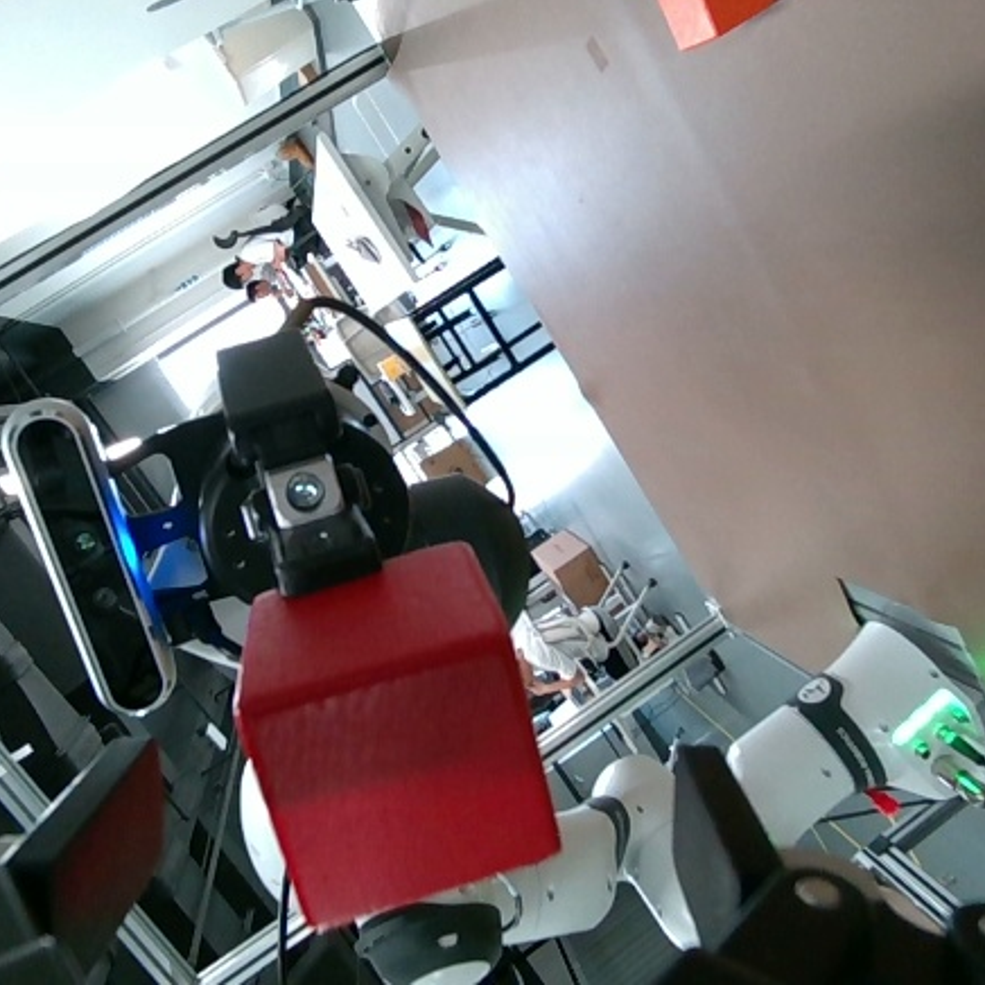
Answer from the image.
Judging by the image, how wide do you think the red block at (x=385, y=730) is? 54mm
